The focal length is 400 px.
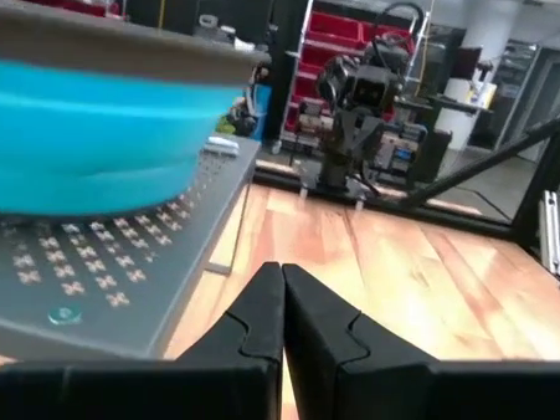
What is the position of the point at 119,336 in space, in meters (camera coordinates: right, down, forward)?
(-0.049, 0.038, 0.118)

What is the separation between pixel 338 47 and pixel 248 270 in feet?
15.358

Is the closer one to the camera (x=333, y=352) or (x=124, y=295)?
(x=333, y=352)

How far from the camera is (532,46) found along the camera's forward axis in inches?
173.40

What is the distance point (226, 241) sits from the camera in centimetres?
53.3

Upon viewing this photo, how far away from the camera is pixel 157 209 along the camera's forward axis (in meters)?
0.208

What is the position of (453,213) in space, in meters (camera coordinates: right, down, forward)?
(0.344, 0.006, 0.831)

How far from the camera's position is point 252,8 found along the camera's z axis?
180.32 inches

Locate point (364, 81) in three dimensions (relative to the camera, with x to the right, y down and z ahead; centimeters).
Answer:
(11.8, -18.2, 58.2)

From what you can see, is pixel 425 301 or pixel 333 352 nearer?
pixel 333 352

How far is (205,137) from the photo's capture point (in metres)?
0.197

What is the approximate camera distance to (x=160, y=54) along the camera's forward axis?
0.431 feet

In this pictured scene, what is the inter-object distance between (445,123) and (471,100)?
33.8cm

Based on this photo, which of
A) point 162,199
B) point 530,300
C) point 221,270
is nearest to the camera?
point 162,199

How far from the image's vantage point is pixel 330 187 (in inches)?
31.32

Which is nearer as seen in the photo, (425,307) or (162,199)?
(162,199)

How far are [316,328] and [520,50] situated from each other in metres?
5.297

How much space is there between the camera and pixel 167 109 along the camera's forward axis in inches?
5.83

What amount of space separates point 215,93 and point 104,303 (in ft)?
0.303

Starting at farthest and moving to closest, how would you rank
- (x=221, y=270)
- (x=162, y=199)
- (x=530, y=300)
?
(x=530, y=300) → (x=221, y=270) → (x=162, y=199)

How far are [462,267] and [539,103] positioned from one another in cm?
476.4

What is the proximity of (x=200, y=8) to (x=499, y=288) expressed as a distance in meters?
4.825

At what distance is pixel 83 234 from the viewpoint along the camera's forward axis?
6.55 inches
